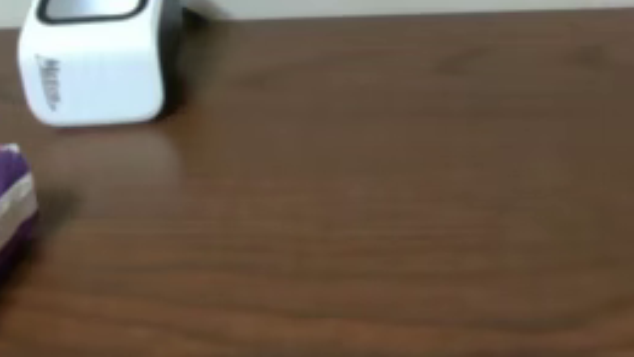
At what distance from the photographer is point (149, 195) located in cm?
43.3

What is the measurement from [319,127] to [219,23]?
0.616 ft

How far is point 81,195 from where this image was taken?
0.440 metres

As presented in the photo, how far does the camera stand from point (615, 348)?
0.313 metres

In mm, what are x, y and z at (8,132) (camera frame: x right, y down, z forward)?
(-198, -30, 510)

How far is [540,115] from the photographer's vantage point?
46.3 cm

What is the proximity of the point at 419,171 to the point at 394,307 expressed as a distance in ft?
0.342

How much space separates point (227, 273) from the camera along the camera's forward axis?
37.5 cm

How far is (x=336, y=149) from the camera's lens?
45.5cm

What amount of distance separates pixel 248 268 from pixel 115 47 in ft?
0.589

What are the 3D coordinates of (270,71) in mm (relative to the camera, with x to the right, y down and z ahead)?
(-31, -74, 544)

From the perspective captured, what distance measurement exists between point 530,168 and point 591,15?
0.208 meters

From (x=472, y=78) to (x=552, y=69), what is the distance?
0.053 m

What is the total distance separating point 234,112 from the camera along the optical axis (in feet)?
1.649

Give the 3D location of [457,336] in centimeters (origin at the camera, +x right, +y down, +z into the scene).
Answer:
(5.8, 6.4, 32.7)

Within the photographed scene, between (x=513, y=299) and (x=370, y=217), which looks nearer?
(x=513, y=299)

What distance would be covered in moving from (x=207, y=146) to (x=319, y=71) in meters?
0.108

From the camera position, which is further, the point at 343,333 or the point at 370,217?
the point at 370,217

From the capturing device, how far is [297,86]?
1.715ft

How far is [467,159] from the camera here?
1.418ft
